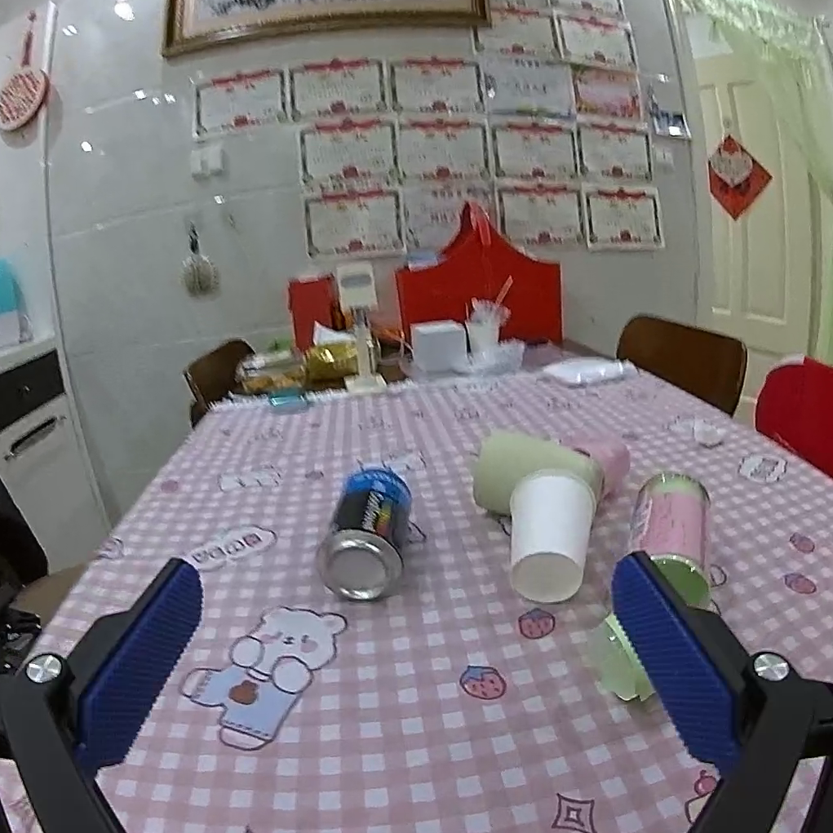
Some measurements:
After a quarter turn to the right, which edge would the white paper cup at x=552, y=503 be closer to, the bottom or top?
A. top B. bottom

B. bottom

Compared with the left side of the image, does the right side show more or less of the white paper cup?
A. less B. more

B. more

